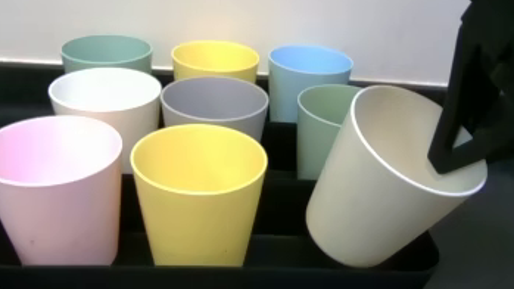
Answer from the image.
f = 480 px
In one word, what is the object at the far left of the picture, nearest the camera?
Cup
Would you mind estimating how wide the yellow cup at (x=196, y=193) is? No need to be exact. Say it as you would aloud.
Seven centimetres
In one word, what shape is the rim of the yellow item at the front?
Round
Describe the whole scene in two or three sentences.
Several cups in pastel colours, including pink, yellow, white, grey, green and blue, are arranged in rows on a black tray. On the right, a cream cup is tilted, with a black gripper at its rim. A plain pale wall is behind them.
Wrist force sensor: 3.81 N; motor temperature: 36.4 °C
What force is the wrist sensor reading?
The wrist force sensor reads 3.81 N.
